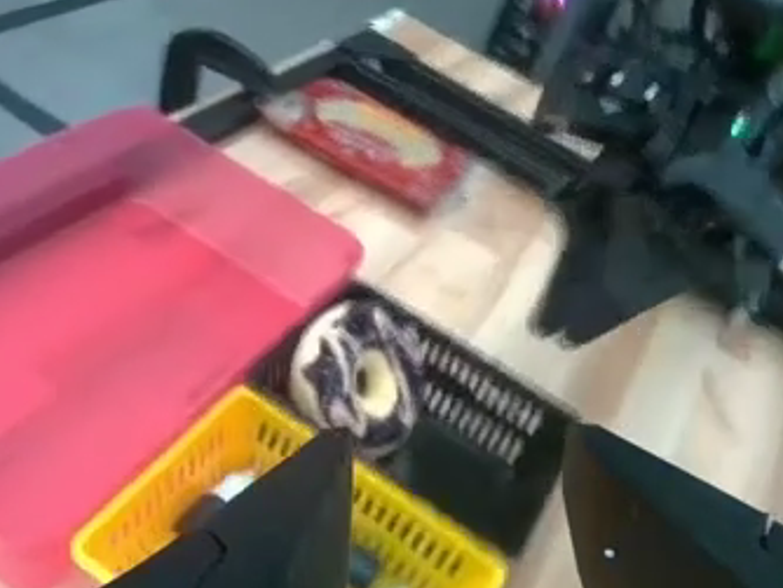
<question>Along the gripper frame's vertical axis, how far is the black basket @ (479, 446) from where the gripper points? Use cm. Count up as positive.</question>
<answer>-16.8</answer>
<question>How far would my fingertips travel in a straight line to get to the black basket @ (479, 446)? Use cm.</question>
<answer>35.1</answer>
